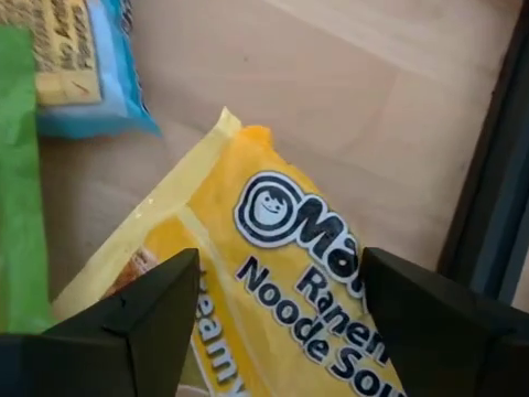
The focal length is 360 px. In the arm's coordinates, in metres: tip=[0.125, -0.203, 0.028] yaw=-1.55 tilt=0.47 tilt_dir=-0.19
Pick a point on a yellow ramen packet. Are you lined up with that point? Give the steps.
Yellow ramen packet: pixel (266, 277)
Where the gripper would land: (279, 260)
Gap right in the picture ≈ -0.005 m
Gap up in the picture ≈ -0.004 m
Picture right, in the arm's axes = (cos(yaw), sin(yaw)) = (cos(-1.55), sin(-1.55)) = (0.021, -1.000)
Picture up, in the arm's axes = (-sin(yaw), cos(yaw)) = (1.000, 0.021)
Move = gap right × picture right + gap up × picture up = -0.005 × (0.021, -1.000) + (-0.004) × (1.000, 0.021) = (-0.004, 0.005) m
Target = tip + move = (0.125, -0.203) + (-0.004, 0.005) = (0.121, -0.198) m
Distance to move = √((-0.004)² + 0.005²) = 0.006 m
Lined up (within 0.02 m)? 0.006 < 0.02, so yes
